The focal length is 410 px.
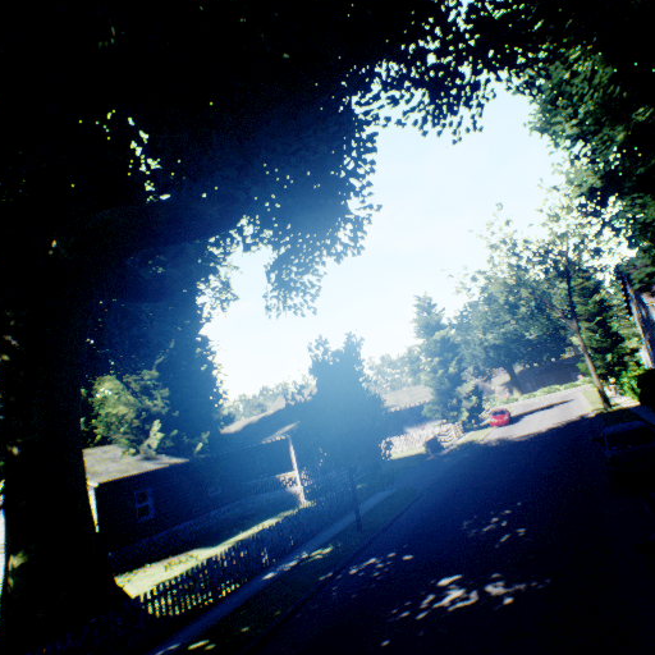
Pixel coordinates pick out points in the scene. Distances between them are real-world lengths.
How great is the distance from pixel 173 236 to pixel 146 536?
1729 cm

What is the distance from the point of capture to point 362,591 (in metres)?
10.6

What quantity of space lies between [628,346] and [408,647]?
49044mm

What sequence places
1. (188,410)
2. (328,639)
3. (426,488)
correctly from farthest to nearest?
(188,410) > (426,488) > (328,639)

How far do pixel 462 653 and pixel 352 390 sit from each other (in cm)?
998

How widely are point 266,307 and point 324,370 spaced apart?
682cm

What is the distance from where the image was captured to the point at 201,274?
772 inches

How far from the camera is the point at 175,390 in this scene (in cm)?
3027

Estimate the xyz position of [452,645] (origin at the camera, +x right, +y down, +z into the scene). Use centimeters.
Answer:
(220, 559, 720)

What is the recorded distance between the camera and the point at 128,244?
1382 centimetres

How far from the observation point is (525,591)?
823 cm

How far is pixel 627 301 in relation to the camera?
3678 cm

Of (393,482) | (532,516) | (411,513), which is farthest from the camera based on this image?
(393,482)

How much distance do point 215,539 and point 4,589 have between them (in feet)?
45.4

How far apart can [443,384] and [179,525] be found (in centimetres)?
2960

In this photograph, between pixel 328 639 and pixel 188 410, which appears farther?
pixel 188 410

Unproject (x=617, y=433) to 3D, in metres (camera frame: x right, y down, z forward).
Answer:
(9.83, 3.57, 13.36)

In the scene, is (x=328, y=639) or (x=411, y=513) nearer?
(x=328, y=639)

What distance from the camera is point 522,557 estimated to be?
9.83 meters

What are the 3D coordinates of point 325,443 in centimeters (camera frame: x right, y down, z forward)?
(-5, 450, 1609)

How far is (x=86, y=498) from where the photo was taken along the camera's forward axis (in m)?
12.0

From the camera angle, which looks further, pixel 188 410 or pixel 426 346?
pixel 426 346

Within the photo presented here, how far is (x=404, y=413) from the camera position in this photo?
50208mm
